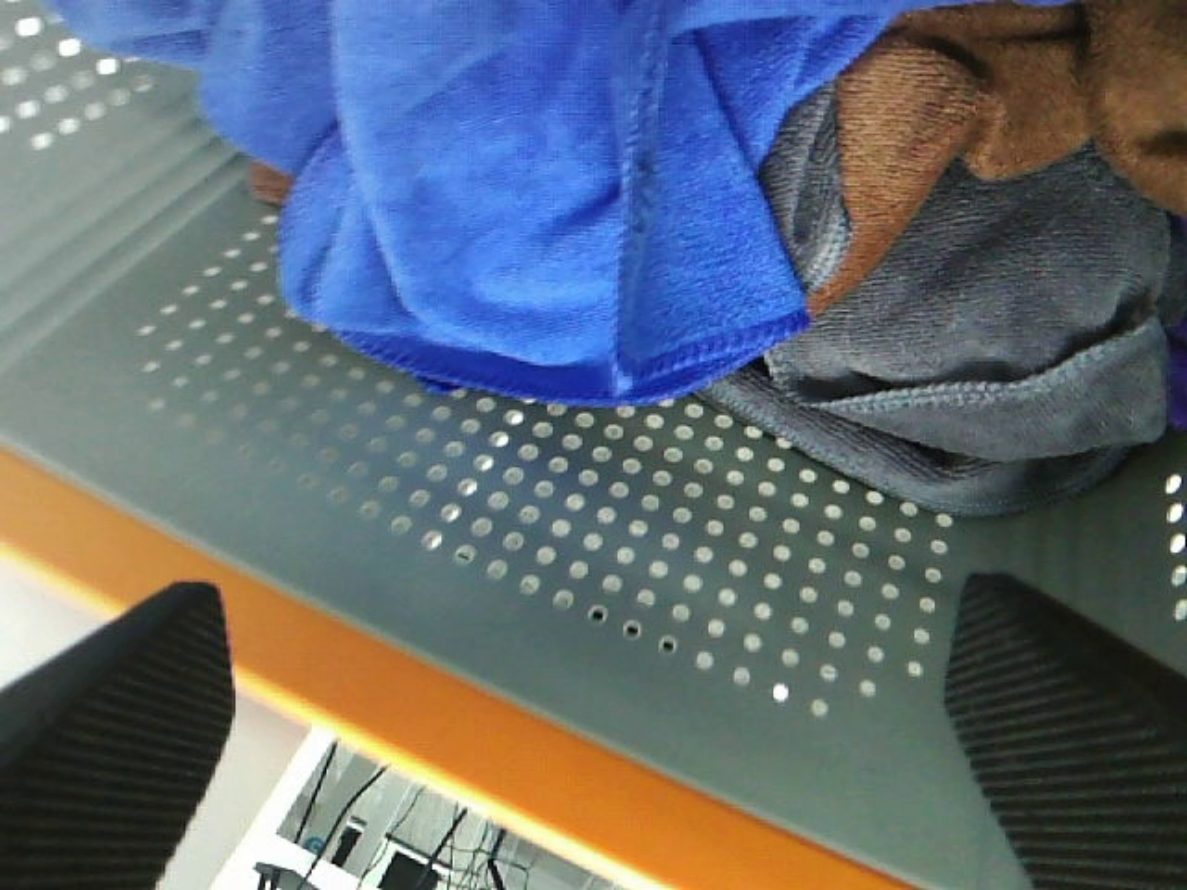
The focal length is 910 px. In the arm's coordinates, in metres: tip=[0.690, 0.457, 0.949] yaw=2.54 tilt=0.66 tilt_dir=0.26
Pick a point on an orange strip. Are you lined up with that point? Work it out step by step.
Orange strip: at (429, 696)
Going straight down, the gripper lands at: (889, 95)
Gap right in the picture ≈ -0.052 m
Gap up in the picture ≈ -0.110 m
Picture right, in the arm's axes = (cos(yaw), sin(yaw)) = (cos(2.54), sin(2.54)) = (-0.824, 0.566)
Picture up, in the arm's axes = (-sin(yaw), cos(yaw)) = (-0.566, -0.824)
Move = gap right * picture right + gap up * picture up = -0.052 * (-0.824, 0.566) + (-0.110) * (-0.566, -0.824) = (0.105, 0.061) m
New position = tip + move = (0.690, 0.457) + (0.105, 0.061) = (0.795, 0.518) m
Length of the move = sqrt(0.105^2 + 0.061^2) = 0.121 m
Lined up (within 0.02 m)? 0.121 >= 0.02, so no
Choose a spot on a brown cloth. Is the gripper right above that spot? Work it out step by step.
Brown cloth: at (1002, 95)
Going straight down, the gripper lands at: (889, 95)
Gap right in the picture ≈ 0.022 m
Gap up in the picture ≈ 0.004 m
Picture right, in the arm's axes = (cos(yaw), sin(yaw)) = (cos(2.54), sin(2.54)) = (-0.824, 0.566)
Picture up, in the arm's axes = (-sin(yaw), cos(yaw)) = (-0.566, -0.824)
Move = gap right * picture right + gap up * picture up = 0.022 * (-0.824, 0.566) + 0.004 * (-0.566, -0.824) = (-0.020, 0.009) m
New position = tip + move = (0.690, 0.457) + (-0.020, 0.009) = (0.670, 0.466) m
Length of the move = sqrt((-0.020)^2 + 0.009^2) = 0.022 m
Lined up (within 0.02 m)? 0.022 >= 0.02, so no
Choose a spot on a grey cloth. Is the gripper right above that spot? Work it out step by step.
Grey cloth: at (983, 371)
Going straight down, the gripper lands at: (889, 95)
Gap right in the picture ≈ 0.044 m
Gap up in the picture ≈ -0.053 m
Picture right, in the arm's axes = (cos(yaw), sin(yaw)) = (cos(2.54), sin(2.54)) = (-0.824, 0.566)
Picture up, in the arm's axes = (-sin(yaw), cos(yaw)) = (-0.566, -0.824)
Move = gap right * picture right + gap up * picture up = 0.044 * (-0.824, 0.566) + (-0.053) * (-0.566, -0.824) = (-0.006, 0.069) m
New position = tip + move = (0.690, 0.457) + (-0.006, 0.069) = (0.684, 0.526) m
Length of the move = sqrt((-0.006)^2 + 0.069^2) = 0.069 m
Lined up (within 0.02 m)? 0.069 >= 0.02, so no
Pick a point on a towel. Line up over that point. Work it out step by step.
Towel: at (540, 206)
Going straight down, the gripper lands at: (889, 95)
Gap right in the picture ≈ -0.081 m
Gap up in the picture ≈ -0.045 m
Picture right, in the arm's axes = (cos(yaw), sin(yaw)) = (cos(2.54), sin(2.54)) = (-0.824, 0.566)
Picture up, in the arm's axes = (-sin(yaw), cos(yaw)) = (-0.566, -0.824)
Move = gap right * picture right + gap up * picture up = -0.081 * (-0.824, 0.566) + (-0.045) * (-0.566, -0.824) = (0.092, -0.009) m
New position = tip + move = (0.690, 0.457) + (0.092, -0.009) = (0.782, 0.448) m
Length of the move = sqrt(0.092^2 + (-0.009)^2) = 0.092 m
Already lined up (within 0.02 m)? 0.092 >= 0.02, so no
